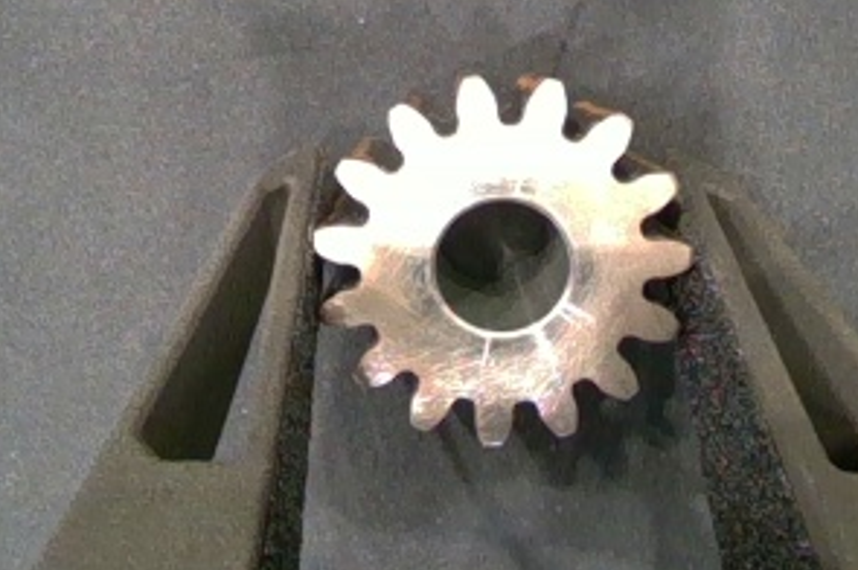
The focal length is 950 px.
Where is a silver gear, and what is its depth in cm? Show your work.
Position in the image: (498, 164)
Edge pixels: (392, 109), (607, 395)
Size in pixels = sqrt((607 - 392)^2 + (395 - 109)^2) = 358 px
Physical size ≈ 4.2 cm
Distance = focal length * physical size / size in pixels = 950 * 4.2 / 358 = 11.1 cm
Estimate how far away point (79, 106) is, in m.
0.127
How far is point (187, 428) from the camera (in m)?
0.085
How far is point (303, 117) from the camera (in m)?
0.126
